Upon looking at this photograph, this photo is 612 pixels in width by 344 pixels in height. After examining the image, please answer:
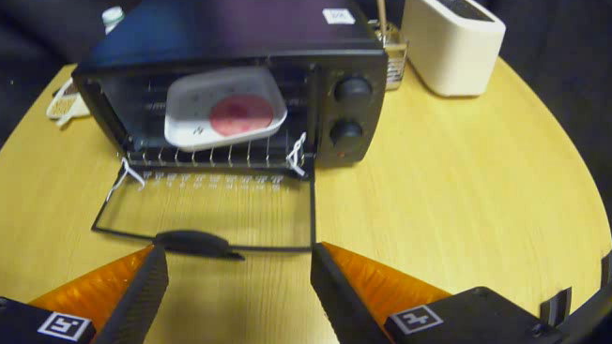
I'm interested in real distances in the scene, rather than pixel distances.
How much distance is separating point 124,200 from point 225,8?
0.317 meters

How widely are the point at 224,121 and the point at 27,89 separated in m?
0.854

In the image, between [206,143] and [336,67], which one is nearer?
[336,67]

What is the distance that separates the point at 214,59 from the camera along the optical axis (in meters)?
0.246

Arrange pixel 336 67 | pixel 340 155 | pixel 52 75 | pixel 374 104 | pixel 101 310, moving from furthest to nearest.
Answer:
1. pixel 52 75
2. pixel 340 155
3. pixel 374 104
4. pixel 336 67
5. pixel 101 310

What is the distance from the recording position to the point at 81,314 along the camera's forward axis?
0.073m

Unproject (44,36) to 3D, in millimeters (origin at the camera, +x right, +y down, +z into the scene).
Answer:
(-721, -419, 545)

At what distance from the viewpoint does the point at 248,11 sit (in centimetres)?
30.6

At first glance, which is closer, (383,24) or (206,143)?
(206,143)

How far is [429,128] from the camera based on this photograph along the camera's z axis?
0.439 metres

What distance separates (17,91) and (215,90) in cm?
83.2

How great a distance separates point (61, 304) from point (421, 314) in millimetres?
120

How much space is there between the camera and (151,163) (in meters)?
0.346

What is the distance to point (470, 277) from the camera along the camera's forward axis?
30.3 centimetres

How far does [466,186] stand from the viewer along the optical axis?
14.77 inches

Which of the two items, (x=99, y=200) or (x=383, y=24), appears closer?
(x=99, y=200)

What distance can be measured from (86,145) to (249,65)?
1.175ft

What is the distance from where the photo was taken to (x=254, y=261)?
32.8 centimetres

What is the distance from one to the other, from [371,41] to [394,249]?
0.253m

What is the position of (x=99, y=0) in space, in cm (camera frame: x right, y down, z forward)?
(-51.9, -50.4, 54.2)

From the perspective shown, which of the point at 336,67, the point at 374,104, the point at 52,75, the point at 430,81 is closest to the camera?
the point at 336,67

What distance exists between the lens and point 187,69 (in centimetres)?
25.4

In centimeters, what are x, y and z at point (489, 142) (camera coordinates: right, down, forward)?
(28.8, -3.7, 41.4)
